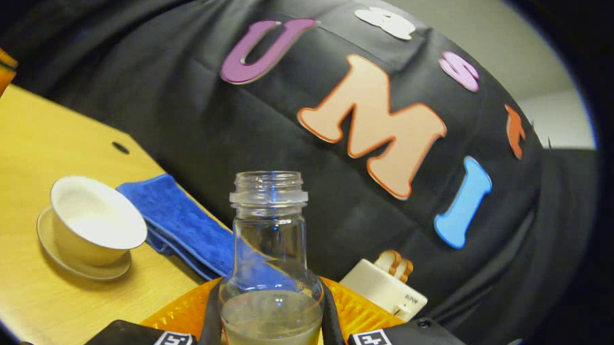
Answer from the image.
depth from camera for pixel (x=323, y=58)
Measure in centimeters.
About 55.9 cm.
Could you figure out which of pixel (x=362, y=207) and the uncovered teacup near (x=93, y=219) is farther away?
Pixel (x=362, y=207).
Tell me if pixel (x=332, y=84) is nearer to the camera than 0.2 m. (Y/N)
N.
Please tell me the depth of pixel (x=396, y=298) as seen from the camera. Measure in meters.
About 0.272 m.
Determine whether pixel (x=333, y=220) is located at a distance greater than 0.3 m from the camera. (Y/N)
Y.
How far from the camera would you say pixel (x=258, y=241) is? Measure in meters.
About 0.097 m.
